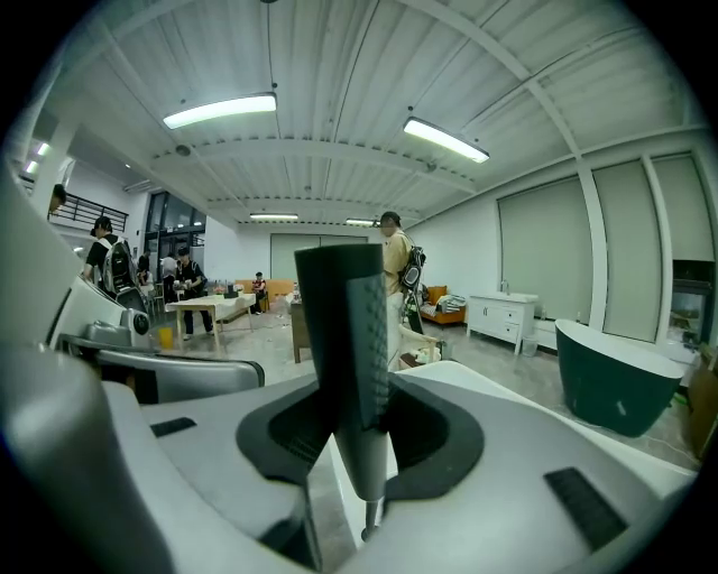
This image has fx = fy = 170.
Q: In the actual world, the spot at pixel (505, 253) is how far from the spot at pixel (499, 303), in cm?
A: It comes to 105.0 cm.
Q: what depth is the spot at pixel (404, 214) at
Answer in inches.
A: About 170.0 in.
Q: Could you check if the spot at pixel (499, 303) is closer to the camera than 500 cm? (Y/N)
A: Y.
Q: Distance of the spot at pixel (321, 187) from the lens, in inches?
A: Depth: 124.3 in.
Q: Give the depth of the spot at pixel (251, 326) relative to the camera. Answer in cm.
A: 291.3 cm, roughly.
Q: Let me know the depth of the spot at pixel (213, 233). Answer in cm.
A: About 398.4 cm from the camera.
